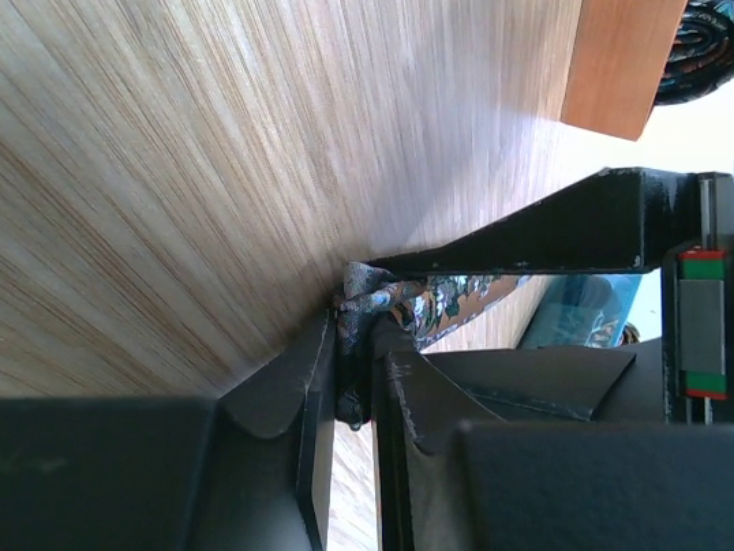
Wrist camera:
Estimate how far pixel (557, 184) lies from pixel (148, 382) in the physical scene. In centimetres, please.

Approx. 37.9 centimetres

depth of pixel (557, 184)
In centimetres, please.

Approx. 41.5 centimetres

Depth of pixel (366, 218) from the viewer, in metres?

Approx. 0.153 metres

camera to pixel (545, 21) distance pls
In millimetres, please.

Approx. 231 millimetres

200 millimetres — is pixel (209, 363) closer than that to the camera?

Yes

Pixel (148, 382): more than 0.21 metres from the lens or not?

No

